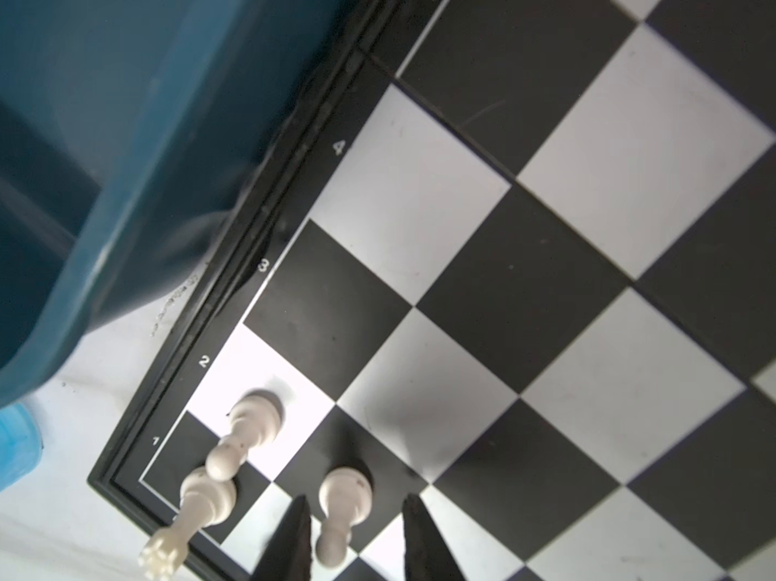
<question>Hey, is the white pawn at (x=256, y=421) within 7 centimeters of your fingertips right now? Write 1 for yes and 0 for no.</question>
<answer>1</answer>
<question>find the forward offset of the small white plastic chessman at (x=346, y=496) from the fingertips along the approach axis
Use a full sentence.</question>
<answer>The forward offset of the small white plastic chessman at (x=346, y=496) from the gripper's fingertips along the approach axis is 0.9 centimeters.</answer>
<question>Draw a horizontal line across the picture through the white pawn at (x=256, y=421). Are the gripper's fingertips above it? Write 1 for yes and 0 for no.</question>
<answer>0.</answer>
